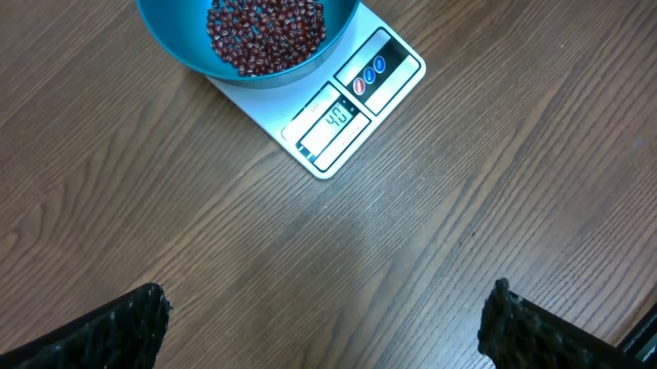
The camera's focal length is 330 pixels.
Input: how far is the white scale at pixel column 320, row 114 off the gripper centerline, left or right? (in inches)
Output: left by 0.3
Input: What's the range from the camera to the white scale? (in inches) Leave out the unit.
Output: 12.3
